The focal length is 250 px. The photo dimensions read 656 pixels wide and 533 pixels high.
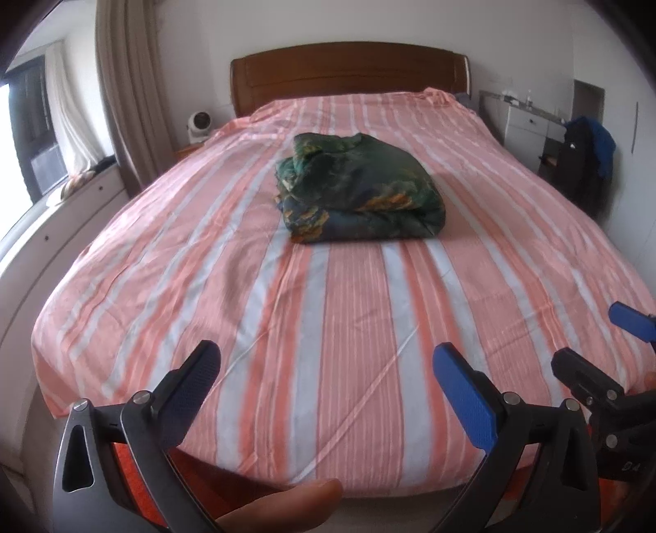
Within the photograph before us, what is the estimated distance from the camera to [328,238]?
1.401 feet

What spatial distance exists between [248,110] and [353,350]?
198.4 centimetres

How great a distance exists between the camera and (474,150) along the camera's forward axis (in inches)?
36.93

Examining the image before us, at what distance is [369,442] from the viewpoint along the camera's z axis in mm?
207

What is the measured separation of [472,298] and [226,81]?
89.78 inches

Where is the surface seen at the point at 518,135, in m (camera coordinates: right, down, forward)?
(1.521, -1.081, 1.344)

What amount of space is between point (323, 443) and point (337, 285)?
21.2 centimetres

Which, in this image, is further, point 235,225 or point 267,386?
point 235,225

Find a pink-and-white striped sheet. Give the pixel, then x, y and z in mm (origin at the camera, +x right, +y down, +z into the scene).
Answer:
[328, 312], at (2, 52, 324)

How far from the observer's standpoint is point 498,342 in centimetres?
26.0

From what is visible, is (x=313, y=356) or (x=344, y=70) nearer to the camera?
(x=313, y=356)

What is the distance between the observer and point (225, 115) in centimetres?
174.0

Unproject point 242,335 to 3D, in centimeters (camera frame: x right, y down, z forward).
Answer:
(-11.2, 8.5, 31.4)

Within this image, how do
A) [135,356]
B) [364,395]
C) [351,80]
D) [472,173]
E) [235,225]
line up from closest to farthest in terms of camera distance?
[364,395]
[135,356]
[235,225]
[472,173]
[351,80]

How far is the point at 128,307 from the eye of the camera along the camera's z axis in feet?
1.197

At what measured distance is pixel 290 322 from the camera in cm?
31.9

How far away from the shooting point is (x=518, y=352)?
24.5cm

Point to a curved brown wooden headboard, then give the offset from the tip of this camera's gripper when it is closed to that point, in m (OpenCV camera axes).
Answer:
(349, 74), offset (0.163, -1.479, 1.297)

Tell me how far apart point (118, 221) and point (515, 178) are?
150.4 centimetres
